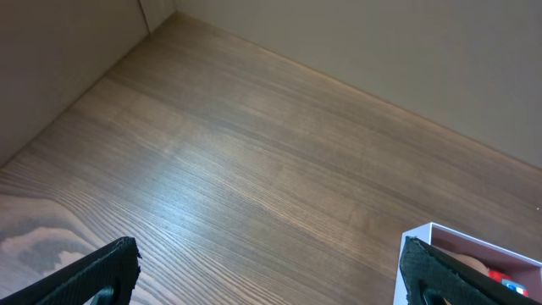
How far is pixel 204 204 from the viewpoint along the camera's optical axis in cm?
52.0

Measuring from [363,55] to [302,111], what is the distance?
0.602ft

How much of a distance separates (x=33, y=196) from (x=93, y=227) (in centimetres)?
13.3

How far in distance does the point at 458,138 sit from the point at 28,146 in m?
0.936

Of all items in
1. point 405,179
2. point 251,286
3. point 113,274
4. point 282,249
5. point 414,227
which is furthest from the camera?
point 405,179

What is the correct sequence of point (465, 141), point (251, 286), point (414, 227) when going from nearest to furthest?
point (251, 286)
point (414, 227)
point (465, 141)

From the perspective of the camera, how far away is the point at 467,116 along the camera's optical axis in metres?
0.611

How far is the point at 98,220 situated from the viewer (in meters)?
0.490

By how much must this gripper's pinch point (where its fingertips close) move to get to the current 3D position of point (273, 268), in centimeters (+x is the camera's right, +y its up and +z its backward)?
(0.6, -16.7, -38.3)

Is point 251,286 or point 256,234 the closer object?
point 251,286

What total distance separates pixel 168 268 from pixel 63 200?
0.239m

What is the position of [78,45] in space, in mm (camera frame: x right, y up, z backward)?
(-400, 223, -563)

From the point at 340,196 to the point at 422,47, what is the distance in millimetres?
338

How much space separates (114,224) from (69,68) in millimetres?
344

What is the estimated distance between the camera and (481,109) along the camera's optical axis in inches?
22.93

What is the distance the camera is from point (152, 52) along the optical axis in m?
0.692

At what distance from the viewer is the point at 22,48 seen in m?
0.474

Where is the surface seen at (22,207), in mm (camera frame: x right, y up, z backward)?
(-448, -99, -489)

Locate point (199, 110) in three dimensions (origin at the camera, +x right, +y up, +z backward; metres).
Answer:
(-0.162, 0.096, -0.620)

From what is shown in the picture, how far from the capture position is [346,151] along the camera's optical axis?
602 mm

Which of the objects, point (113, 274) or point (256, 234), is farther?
point (256, 234)

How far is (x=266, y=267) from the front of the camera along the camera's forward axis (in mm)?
478

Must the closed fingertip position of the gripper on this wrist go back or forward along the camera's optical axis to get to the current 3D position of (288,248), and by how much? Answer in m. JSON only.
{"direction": "forward", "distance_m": 0.401}

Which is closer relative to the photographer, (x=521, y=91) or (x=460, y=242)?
(x=460, y=242)

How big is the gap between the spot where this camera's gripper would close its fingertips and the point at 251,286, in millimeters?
415

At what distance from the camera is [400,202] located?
556 millimetres

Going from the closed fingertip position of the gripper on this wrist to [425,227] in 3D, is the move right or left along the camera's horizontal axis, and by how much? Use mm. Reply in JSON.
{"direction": "right", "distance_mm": 257}
